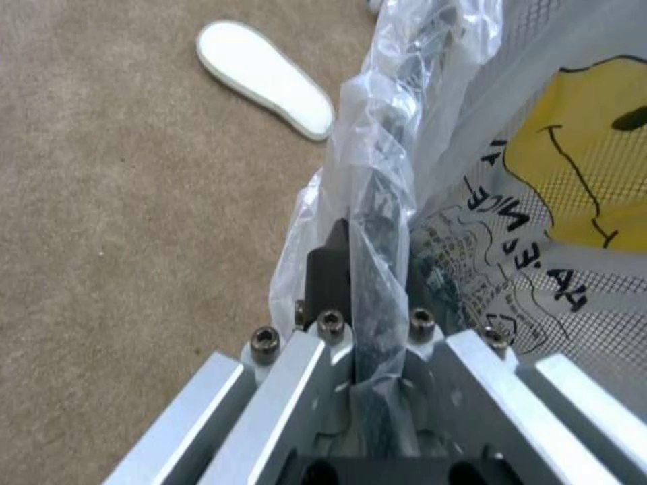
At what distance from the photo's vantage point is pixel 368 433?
0.326ft

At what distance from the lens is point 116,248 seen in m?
0.402

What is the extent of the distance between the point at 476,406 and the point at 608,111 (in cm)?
16.5

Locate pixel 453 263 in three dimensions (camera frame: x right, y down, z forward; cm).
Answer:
(10.8, 1.1, 27.2)

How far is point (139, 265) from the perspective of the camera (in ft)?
1.322

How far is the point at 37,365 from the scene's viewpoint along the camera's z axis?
0.334m

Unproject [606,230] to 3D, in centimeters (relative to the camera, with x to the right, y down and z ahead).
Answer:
(17.0, -0.7, 19.5)

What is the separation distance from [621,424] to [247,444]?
75 millimetres

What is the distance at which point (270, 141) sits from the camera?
54.2 centimetres

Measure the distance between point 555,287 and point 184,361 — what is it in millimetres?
364

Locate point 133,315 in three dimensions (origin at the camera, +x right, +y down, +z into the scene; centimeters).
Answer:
(-22.2, 6.2, 37.9)

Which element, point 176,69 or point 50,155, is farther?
point 176,69

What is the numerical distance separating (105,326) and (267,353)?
361 mm

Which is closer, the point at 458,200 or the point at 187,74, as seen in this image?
the point at 458,200

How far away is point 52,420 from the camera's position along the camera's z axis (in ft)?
1.052

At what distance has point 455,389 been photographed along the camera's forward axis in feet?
0.274

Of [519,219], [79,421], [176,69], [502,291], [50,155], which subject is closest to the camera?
[519,219]

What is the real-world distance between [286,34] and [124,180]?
15.28 inches

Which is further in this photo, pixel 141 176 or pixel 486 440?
pixel 141 176

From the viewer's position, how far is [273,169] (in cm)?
52.1

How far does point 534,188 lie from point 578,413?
6.79 inches

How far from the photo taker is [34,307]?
13.90 inches

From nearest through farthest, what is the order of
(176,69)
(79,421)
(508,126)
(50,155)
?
1. (508,126)
2. (79,421)
3. (50,155)
4. (176,69)
